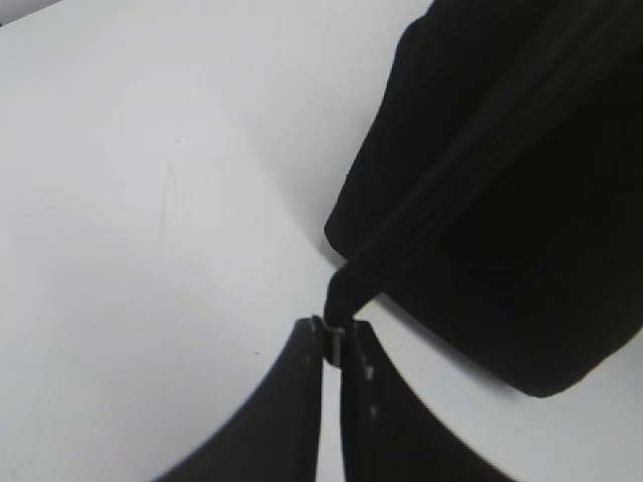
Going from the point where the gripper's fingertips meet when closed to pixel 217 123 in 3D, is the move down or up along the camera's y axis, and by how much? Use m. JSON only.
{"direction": "up", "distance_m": 0.106}

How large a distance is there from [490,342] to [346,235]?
3.73 inches

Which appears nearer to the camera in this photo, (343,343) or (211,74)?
(343,343)

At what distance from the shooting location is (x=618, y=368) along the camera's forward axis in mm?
276

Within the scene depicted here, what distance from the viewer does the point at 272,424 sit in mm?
75

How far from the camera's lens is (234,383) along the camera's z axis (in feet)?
0.869

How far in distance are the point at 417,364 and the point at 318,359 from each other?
0.195m

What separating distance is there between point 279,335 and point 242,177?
11.2 centimetres

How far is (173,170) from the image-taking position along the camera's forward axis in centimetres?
33.0

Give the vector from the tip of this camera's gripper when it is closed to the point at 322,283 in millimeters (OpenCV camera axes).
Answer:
(-4, 1, 172)

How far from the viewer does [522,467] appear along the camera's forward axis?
25.7 centimetres

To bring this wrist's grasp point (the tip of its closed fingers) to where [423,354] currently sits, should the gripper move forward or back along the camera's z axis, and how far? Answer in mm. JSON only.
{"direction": "forward", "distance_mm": 161}

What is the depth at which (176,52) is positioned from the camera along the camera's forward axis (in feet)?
1.235

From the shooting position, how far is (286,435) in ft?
0.237

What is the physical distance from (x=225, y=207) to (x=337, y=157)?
0.082m

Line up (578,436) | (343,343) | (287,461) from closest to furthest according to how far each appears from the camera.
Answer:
(287,461) → (343,343) → (578,436)

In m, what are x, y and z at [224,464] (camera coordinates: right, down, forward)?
(-0.013, 0.031, 0.064)

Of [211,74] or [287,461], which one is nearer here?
[287,461]

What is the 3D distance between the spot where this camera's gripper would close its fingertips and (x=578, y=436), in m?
0.209

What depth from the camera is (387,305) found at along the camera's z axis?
297mm

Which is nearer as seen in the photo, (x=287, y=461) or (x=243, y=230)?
(x=287, y=461)

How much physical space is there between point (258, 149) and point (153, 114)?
0.267ft

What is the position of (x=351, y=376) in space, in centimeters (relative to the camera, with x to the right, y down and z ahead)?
(0.5, 2.8, 9.2)

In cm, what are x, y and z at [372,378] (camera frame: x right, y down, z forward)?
(0.9, 2.7, 9.0)

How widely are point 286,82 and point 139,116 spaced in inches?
4.25

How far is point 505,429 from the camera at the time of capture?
26.5 centimetres

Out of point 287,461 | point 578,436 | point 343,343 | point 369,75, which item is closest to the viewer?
point 287,461
